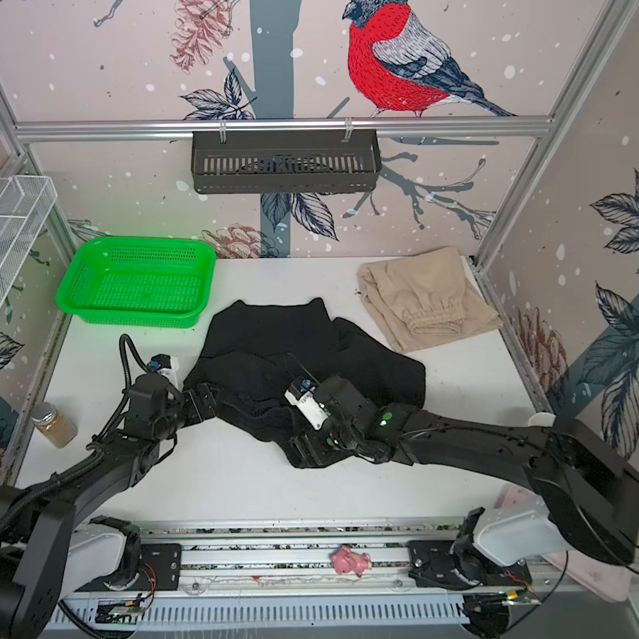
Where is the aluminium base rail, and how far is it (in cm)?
(340, 575), 73.7 cm
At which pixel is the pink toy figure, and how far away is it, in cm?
(345, 561), 72.4 cm
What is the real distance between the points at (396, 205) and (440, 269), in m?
0.210
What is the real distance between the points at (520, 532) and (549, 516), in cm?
11.1
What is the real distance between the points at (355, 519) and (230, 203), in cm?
79.1
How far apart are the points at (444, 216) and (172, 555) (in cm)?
103.5
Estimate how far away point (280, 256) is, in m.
1.259
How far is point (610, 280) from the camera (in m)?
0.824
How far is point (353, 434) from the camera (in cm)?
64.4
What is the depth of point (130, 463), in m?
0.608
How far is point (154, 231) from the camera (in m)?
1.199
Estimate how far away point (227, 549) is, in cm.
77.5
